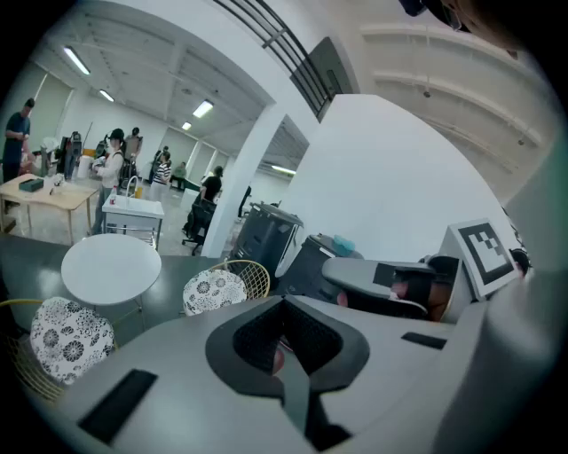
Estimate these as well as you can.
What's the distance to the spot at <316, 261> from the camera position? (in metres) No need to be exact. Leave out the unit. 1.07
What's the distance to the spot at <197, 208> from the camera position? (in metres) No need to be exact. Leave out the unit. 1.80
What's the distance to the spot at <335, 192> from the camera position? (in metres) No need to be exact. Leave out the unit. 1.64
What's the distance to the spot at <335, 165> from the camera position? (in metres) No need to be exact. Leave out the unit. 1.68
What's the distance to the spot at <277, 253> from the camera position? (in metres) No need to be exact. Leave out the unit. 1.56
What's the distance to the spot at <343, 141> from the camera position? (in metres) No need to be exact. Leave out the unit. 1.64
